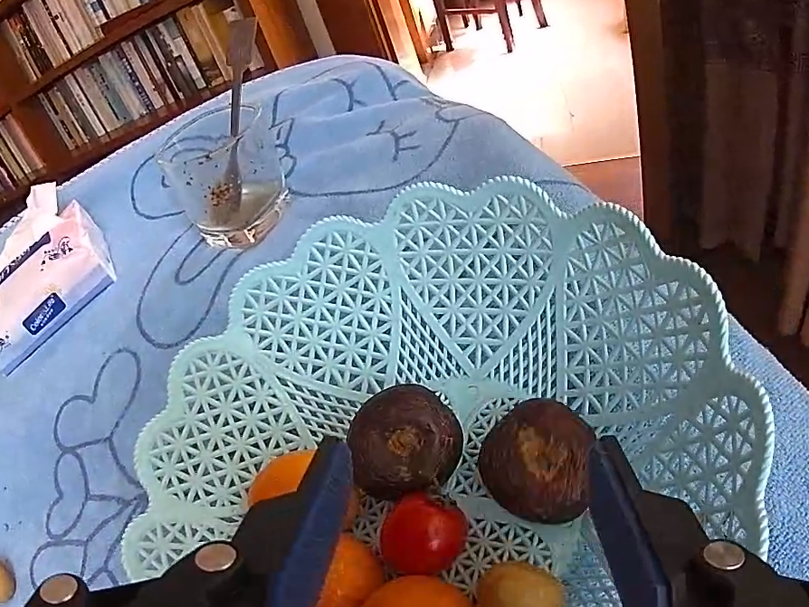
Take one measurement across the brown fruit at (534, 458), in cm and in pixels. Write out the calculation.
True span ≈ 3.9 cm
Opposite edges: (529, 520), (540, 399)
Span in the image = √((540 − 529)² + (520 − 399)²) = 121 px
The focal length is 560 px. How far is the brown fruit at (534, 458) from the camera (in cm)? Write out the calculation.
Depth = focal length × true span / span in the image = 560 × 3.9 / 121 = 18.0 cm
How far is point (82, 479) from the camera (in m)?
0.241
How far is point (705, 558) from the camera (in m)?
0.072
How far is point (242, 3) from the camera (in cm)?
94.7
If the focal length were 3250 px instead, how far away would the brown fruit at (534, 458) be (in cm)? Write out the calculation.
Depth = focal length × true span / span in the image = 3250 × 3.9 / 121 = 104.8 cm
